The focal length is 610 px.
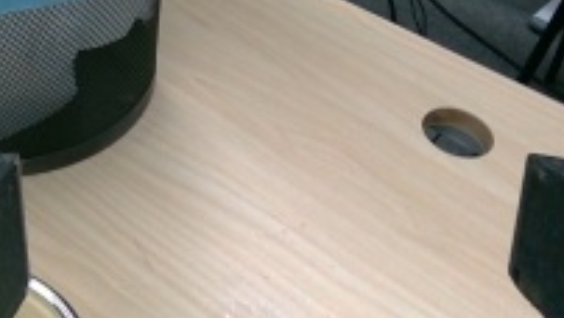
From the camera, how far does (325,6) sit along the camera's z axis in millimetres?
532

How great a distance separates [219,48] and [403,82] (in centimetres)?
14.4

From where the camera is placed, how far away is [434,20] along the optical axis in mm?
1658

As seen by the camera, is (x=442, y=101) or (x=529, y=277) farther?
(x=442, y=101)

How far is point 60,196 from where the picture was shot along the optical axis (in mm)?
358

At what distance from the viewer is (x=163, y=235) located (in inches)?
13.79

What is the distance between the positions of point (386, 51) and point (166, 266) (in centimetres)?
26.4

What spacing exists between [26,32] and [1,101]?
0.162 ft

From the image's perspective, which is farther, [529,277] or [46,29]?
[46,29]

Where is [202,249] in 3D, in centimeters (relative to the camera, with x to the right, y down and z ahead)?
(-4.7, 5.2, 34.9)

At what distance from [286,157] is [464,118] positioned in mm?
145

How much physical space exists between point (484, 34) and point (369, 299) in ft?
4.744

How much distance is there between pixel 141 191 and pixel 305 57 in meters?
0.182

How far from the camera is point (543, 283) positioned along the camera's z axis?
0.307ft

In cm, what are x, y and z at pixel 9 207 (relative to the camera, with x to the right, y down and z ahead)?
(-3.9, 0.7, 8.4)

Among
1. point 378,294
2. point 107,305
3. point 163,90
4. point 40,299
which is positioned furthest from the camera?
point 163,90

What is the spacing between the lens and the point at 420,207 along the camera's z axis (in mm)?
393

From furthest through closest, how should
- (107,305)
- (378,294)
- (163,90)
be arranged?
(163,90) → (378,294) → (107,305)

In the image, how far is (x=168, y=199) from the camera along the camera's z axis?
0.368m

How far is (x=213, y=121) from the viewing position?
16.49 inches

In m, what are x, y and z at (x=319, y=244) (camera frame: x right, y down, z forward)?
(0.021, 0.050, 0.363)

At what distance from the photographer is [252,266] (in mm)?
346

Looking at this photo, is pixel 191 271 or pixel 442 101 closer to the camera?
pixel 191 271
